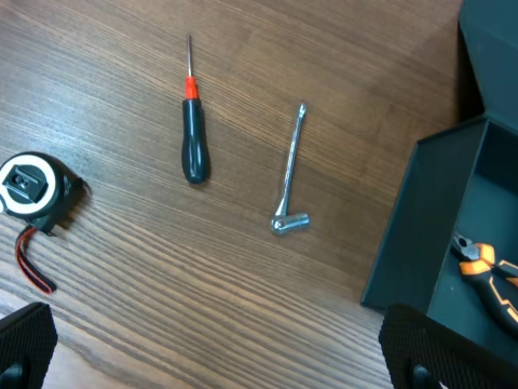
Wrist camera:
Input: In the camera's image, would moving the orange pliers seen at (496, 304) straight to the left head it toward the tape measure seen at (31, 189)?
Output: yes
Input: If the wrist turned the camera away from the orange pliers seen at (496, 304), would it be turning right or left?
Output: left
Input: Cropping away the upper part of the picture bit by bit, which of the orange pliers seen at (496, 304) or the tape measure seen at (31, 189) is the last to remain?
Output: the orange pliers
